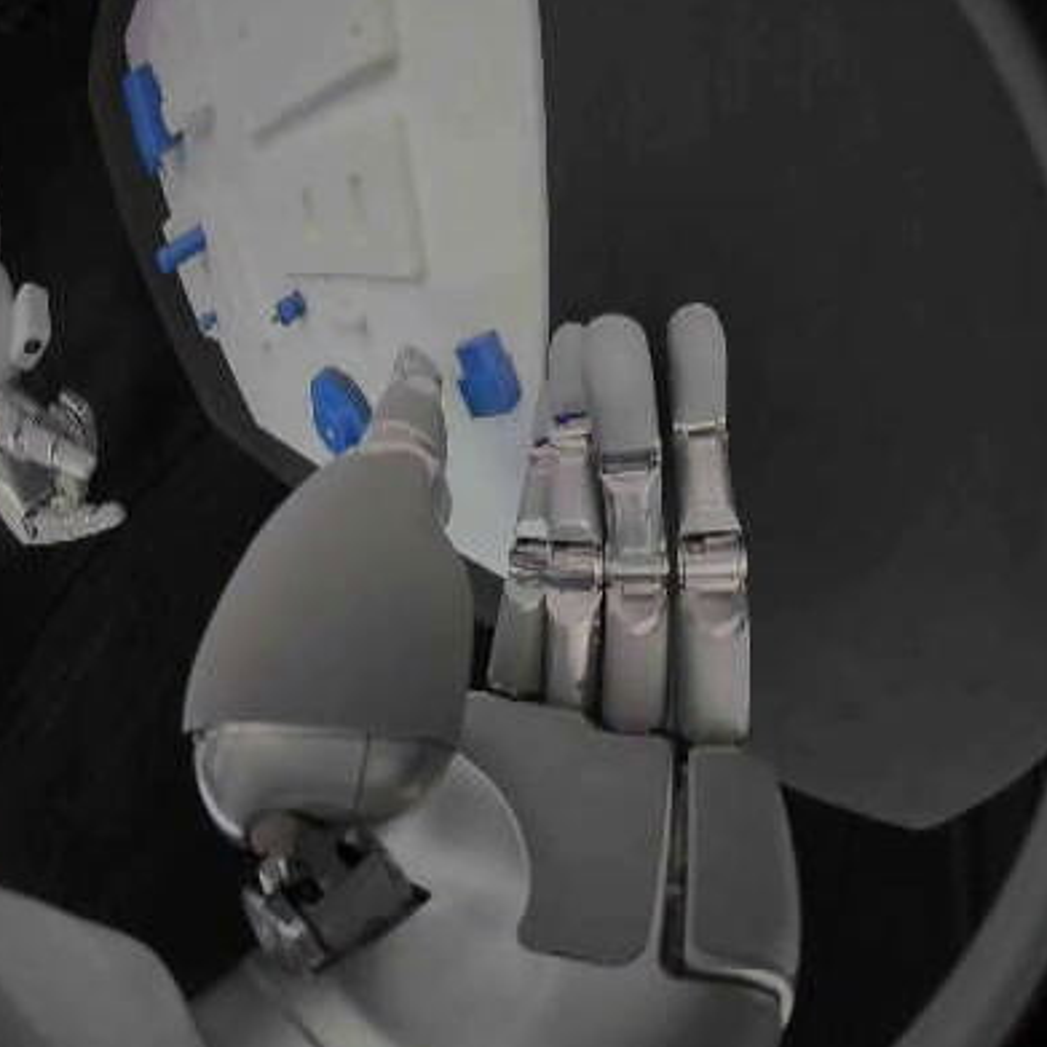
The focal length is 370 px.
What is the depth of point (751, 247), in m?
0.086
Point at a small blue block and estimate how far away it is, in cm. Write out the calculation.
Location: (486, 368)
Endpoints: (459, 383), (513, 368)
Span in pixels = sqrt((513 - 459)**2 + (383 - 368)**2) = 56 px
True span ~ 2.3 cm
Depth = focal length * true span / span in pixels = 370 * 2.3 / 56 = 15.2 cm
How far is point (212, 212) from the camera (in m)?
0.195
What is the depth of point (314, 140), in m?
0.127
